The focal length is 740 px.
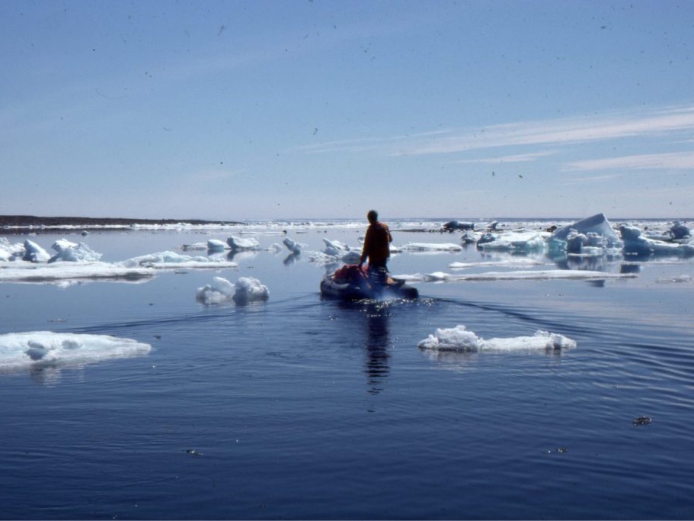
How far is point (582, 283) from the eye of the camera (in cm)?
2331

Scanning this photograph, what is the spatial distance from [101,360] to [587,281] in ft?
57.1

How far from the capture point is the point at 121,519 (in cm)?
518

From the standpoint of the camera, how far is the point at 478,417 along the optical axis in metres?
7.61

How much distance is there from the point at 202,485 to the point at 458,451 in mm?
2271

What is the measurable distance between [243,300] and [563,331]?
323 inches

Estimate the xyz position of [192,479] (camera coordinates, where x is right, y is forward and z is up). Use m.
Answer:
(-1.24, 5.92, -1.75)

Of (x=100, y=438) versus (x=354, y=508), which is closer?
(x=354, y=508)

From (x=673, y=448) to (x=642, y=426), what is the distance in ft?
2.35

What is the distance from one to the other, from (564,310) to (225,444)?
11383 millimetres

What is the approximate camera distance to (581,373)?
32.0 feet

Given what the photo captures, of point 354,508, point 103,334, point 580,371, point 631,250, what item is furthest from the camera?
point 631,250

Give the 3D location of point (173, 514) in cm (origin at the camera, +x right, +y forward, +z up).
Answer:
(-124, 527, -181)

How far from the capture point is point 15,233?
6696 centimetres

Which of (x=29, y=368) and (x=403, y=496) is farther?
(x=29, y=368)

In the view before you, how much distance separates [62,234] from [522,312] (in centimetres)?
5848

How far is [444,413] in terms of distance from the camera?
7.76 meters

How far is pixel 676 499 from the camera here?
17.9 ft

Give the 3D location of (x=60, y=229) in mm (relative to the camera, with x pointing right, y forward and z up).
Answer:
(-30586, 79157, 3252)

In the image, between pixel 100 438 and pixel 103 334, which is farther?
pixel 103 334

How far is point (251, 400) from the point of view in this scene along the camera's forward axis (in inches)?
333

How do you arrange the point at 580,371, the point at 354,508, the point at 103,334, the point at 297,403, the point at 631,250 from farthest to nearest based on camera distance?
1. the point at 631,250
2. the point at 103,334
3. the point at 580,371
4. the point at 297,403
5. the point at 354,508

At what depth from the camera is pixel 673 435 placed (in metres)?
6.99
